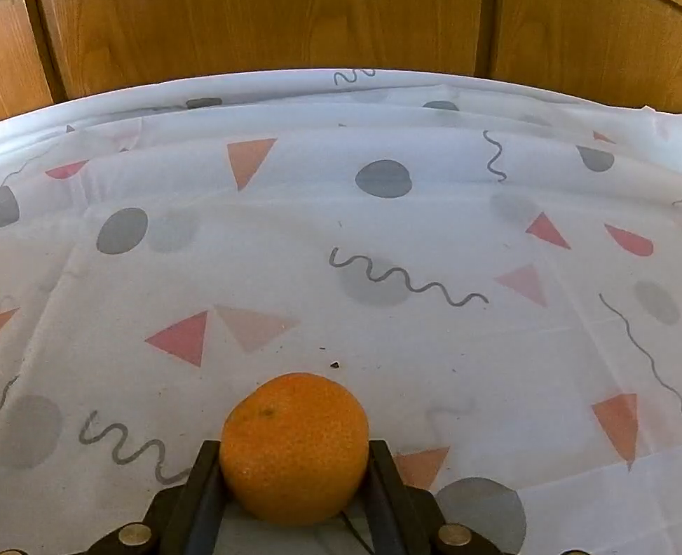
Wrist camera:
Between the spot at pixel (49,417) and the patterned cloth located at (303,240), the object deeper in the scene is the patterned cloth located at (303,240).
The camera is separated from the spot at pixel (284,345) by 5.9 inches.
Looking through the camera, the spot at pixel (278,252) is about 7.3 inches away.
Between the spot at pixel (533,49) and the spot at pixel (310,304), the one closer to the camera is the spot at pixel (310,304).
